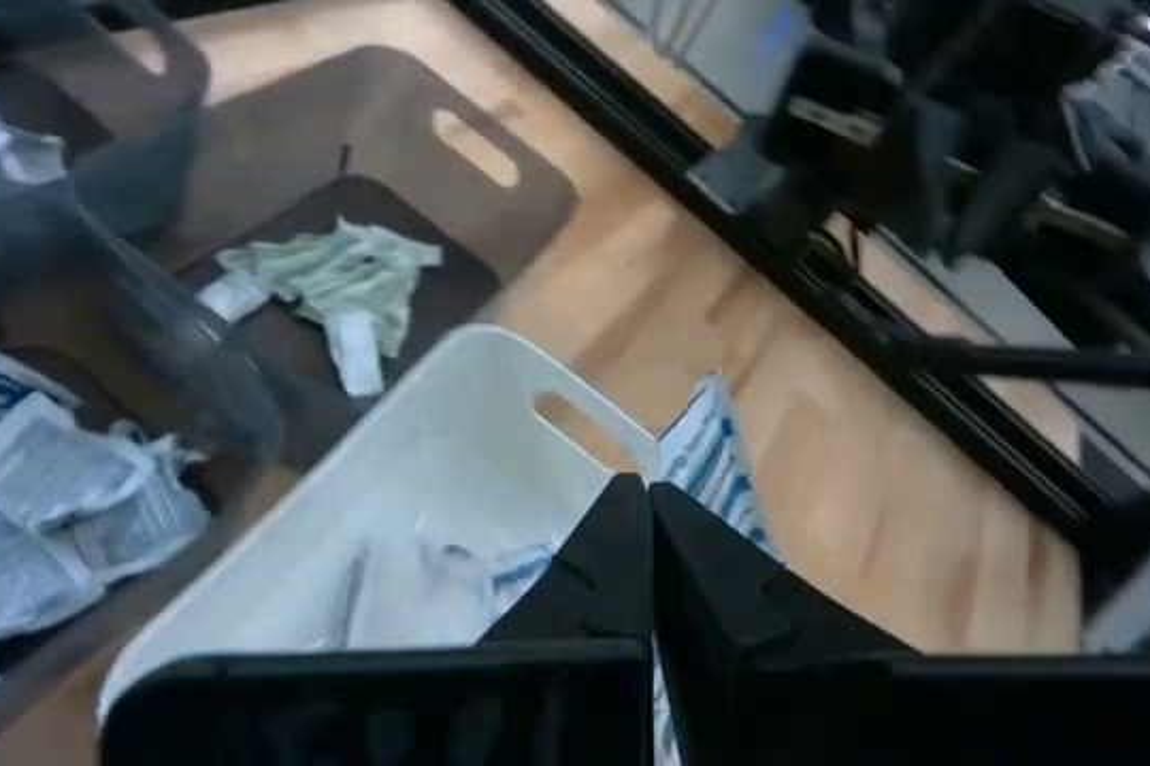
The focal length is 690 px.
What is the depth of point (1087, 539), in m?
0.553
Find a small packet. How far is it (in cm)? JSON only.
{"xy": [237, 294], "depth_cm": 32.8}
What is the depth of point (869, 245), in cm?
63.6
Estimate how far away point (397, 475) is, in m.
0.320
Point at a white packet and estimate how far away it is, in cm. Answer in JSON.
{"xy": [54, 471], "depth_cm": 24.1}
